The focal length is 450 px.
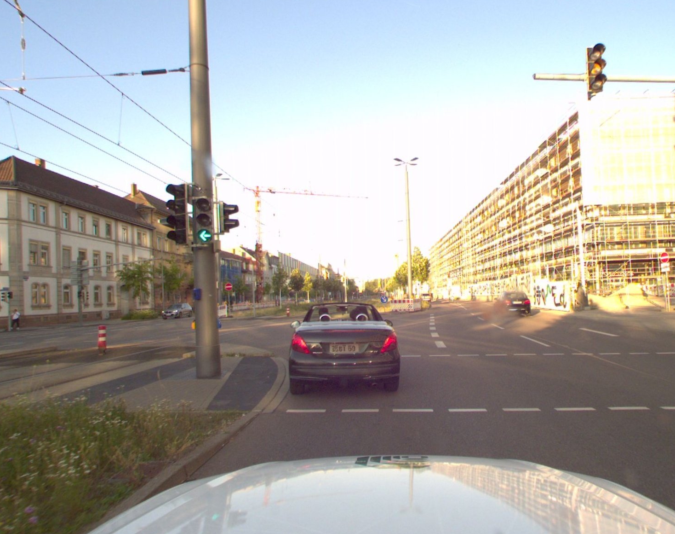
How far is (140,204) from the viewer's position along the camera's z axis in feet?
225

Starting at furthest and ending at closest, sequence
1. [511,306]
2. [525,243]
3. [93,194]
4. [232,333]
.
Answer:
[525,243] > [93,194] > [511,306] > [232,333]

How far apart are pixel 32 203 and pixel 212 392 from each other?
150 ft

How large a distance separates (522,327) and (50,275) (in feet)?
145

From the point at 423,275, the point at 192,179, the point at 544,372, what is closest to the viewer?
the point at 544,372

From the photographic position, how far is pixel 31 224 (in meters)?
43.8

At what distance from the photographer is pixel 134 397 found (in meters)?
6.99

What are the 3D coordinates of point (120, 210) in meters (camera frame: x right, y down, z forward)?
(-27.43, -7.09, 61.62)

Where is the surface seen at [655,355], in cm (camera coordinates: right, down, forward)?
(755, 206, 967)

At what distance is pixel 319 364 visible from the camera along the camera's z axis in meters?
6.17

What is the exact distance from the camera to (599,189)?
44.7 m

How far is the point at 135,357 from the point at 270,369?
520 cm

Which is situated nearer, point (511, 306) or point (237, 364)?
point (237, 364)

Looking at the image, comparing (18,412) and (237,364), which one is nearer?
(18,412)

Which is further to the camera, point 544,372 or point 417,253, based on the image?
point 417,253

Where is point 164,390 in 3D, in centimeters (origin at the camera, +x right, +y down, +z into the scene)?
(-269, 195, 739)

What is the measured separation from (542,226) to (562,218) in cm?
621

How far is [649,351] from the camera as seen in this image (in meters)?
10.3

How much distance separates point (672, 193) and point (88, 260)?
62929mm

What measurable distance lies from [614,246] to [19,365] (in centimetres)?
4928

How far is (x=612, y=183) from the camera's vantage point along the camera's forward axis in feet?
146

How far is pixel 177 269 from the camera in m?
61.8

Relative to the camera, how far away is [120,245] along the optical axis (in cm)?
5820
